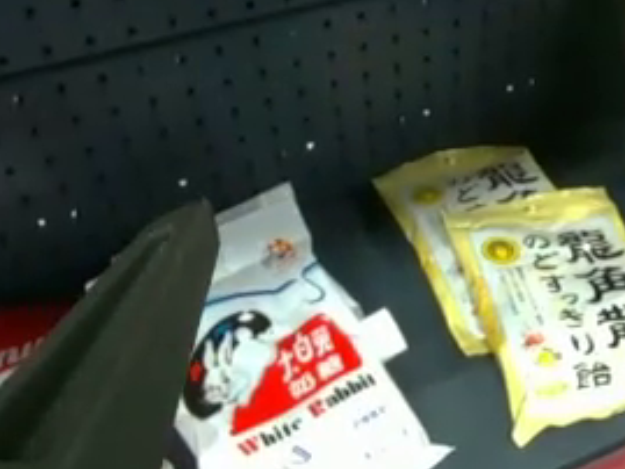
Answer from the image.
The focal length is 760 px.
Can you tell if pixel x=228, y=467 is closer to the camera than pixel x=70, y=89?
Yep.
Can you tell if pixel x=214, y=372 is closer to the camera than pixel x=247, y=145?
Yep.
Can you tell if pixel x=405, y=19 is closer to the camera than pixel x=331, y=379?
Nope.
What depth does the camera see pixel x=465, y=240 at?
Close to 53.7 centimetres.
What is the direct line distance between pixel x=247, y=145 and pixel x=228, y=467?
The distance is about 23.6 centimetres.
